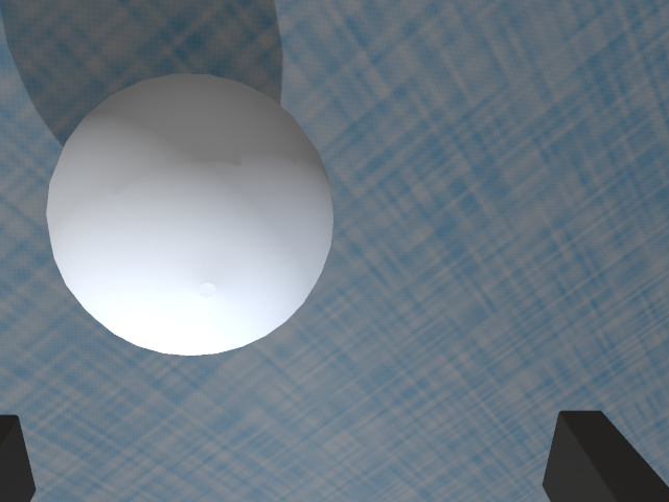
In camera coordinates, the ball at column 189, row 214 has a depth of 10.7 cm.
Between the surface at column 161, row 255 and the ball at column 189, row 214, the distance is 0.9 cm.
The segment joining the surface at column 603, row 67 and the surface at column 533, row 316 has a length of 9.6 cm.
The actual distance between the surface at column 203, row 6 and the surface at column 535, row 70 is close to 10.2 cm.
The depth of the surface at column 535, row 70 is 18.3 cm.
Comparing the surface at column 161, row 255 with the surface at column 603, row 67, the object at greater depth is the surface at column 603, row 67.
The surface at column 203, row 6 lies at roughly 14.8 cm from the camera.
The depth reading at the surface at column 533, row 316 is 23.5 cm.
